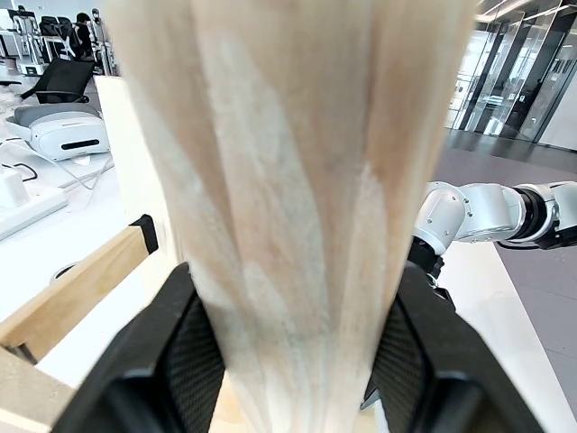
[request] What's the 3D distance the spot at <355, 290> to the spot at <287, 376>?
a. 1.2 inches
b. 2.7 inches
[reply] a.
[request] What's the distance to the spot at <355, 290> from the camera position?
a. 1.4 inches
b. 0.9 inches
c. 2.3 inches
d. 0.6 inches
[reply] c.
[request] For the log: distance between the spot at <122, 390> and the spot at <367, 217>?
a. 1.2 inches
b. 2.2 inches
c. 0.4 inches
d. 0.7 inches
[reply] b.
